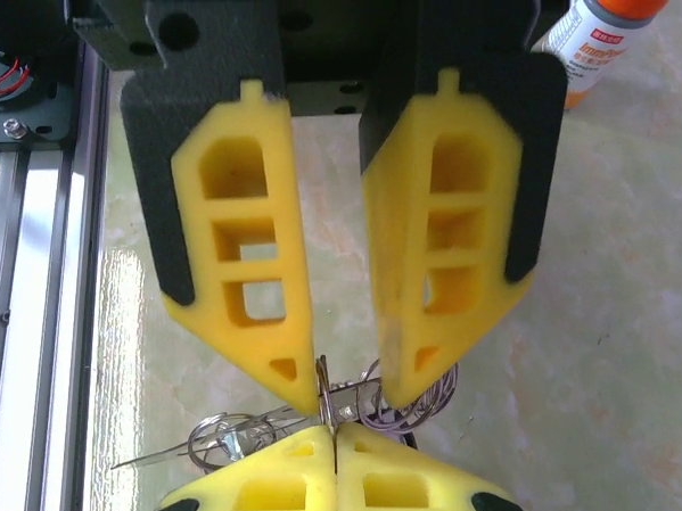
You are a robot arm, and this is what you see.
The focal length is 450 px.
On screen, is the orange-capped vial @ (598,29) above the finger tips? Yes.
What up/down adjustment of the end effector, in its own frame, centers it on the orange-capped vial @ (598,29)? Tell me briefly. Roughly 98 mm up.
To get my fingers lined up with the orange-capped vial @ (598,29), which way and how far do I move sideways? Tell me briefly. From here, 180 mm to the right.
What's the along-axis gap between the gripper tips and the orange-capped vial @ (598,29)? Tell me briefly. About 267 mm, forward only.
